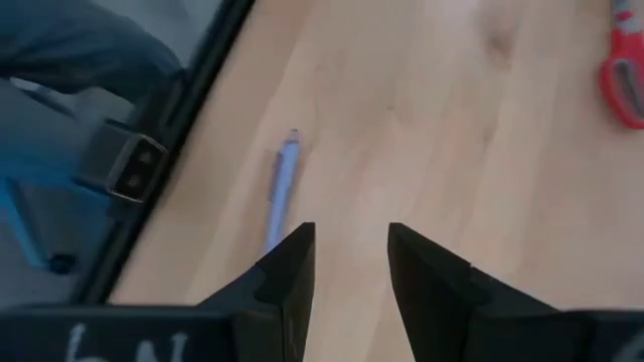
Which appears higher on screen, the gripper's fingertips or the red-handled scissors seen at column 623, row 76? In the frame, the red-handled scissors seen at column 623, row 76 appears higher than the gripper's fingertips.
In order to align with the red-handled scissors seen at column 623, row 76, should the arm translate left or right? Right, I think.
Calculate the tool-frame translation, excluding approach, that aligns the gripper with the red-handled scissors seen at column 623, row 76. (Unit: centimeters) You'd move 27 cm to the right and 4 cm up.
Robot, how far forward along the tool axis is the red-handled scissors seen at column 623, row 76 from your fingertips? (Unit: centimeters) I'd say 21 cm.
